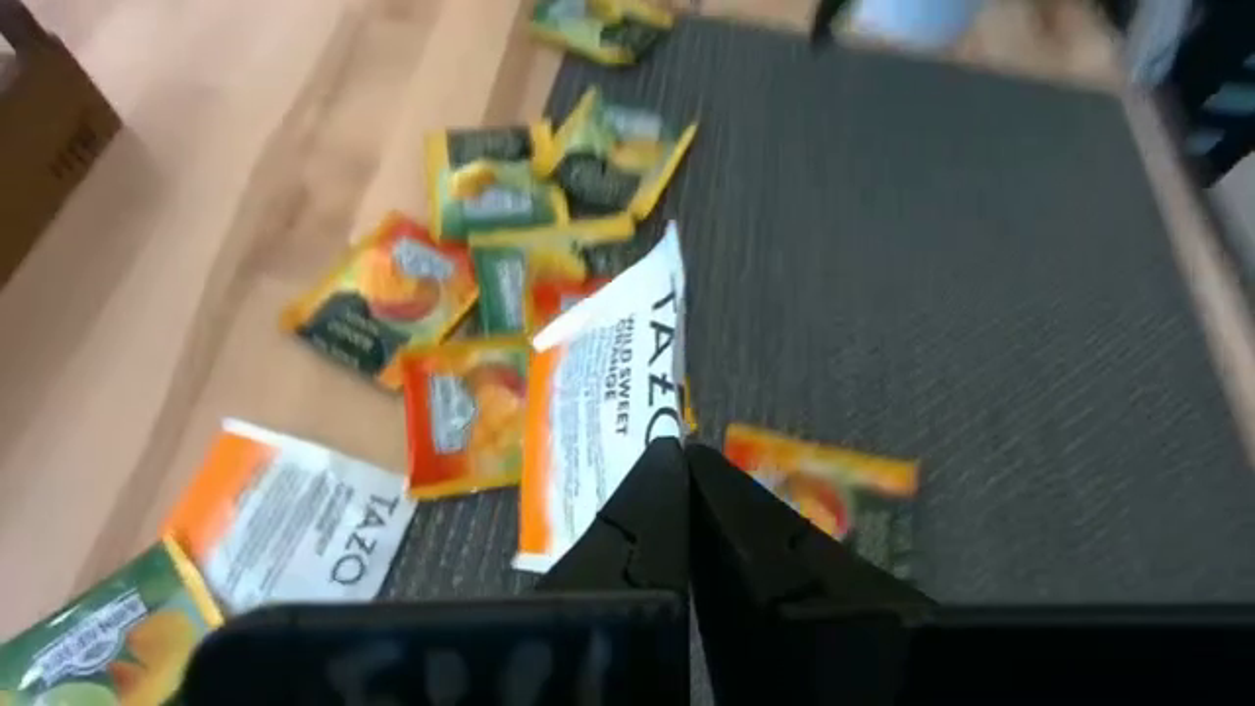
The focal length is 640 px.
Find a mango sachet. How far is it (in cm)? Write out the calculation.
Pixel: (389, 302)
Edge pixels: (333, 358), (439, 244)
Size in pixels = sqrt((439 - 333)^2 + (358 - 244)^2) = 156 px
Real size: about 6.9 cm
Distance from the camera = focal length * real size / size in pixels = 640 * 6.9 / 156 = 28.3 cm
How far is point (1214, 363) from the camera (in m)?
0.300
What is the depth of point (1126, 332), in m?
0.305
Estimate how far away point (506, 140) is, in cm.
33.1
